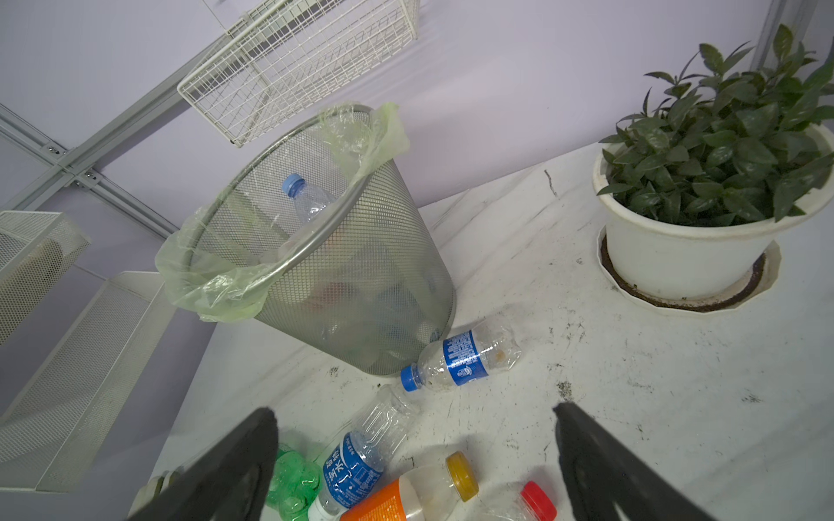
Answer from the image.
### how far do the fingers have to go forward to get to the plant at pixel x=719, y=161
17.8 centimeters

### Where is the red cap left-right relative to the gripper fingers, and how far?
right 12.0 centimeters

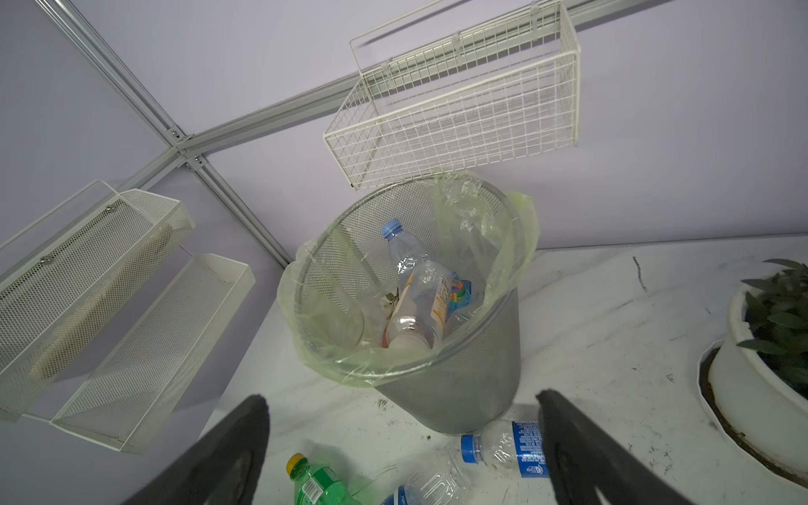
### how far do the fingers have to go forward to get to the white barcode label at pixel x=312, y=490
15.0 centimeters

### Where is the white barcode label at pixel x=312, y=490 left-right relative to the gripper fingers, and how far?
left 11.9 centimeters

